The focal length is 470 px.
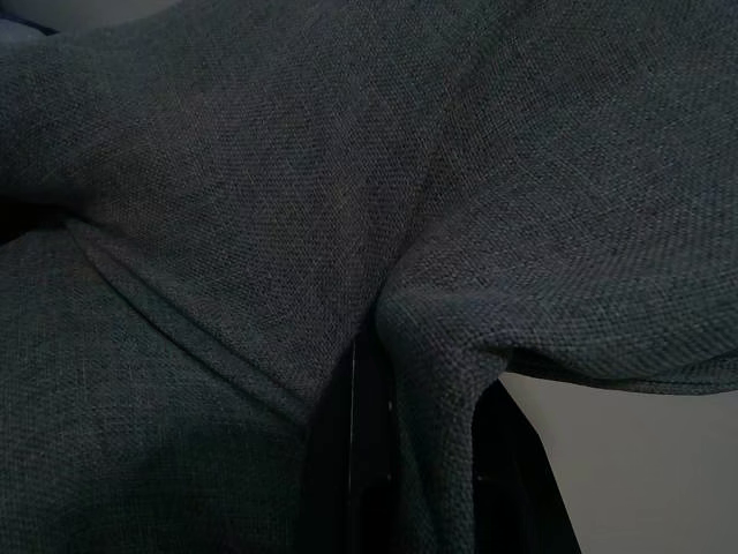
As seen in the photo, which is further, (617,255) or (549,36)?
(549,36)

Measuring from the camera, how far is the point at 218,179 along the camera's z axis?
0.317 ft

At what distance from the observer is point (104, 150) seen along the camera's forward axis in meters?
0.098

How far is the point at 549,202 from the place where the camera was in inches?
3.27

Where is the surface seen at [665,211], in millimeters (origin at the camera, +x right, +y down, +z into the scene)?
(47, -9, 74)

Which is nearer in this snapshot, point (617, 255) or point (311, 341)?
point (617, 255)

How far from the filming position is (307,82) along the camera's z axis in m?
0.097

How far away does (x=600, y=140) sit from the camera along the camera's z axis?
3.40 inches

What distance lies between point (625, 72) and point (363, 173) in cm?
5.3

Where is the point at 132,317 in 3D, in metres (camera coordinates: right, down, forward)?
(-0.051, 0.010, 0.101)

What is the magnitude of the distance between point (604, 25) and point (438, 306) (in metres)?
0.067

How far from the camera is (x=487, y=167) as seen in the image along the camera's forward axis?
0.092 meters

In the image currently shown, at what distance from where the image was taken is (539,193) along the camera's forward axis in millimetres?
85

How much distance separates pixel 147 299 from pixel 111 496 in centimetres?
3.8

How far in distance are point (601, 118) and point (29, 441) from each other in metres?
0.118

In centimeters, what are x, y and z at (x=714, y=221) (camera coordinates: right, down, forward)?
(5.2, -0.7, 7.1)

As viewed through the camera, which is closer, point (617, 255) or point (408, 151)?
point (617, 255)

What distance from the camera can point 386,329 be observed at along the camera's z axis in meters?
0.081

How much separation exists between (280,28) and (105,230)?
2.34 inches

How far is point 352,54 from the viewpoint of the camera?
0.096 m

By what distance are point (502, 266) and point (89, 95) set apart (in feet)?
0.301
